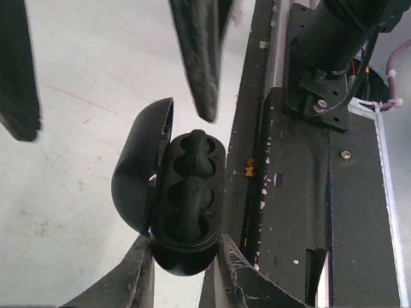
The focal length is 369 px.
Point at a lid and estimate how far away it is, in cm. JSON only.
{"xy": [136, 174], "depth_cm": 11.7}
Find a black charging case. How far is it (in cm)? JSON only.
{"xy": [186, 261], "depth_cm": 11.9}
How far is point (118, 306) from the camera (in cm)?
8.1
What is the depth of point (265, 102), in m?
0.371
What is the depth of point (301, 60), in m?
0.383
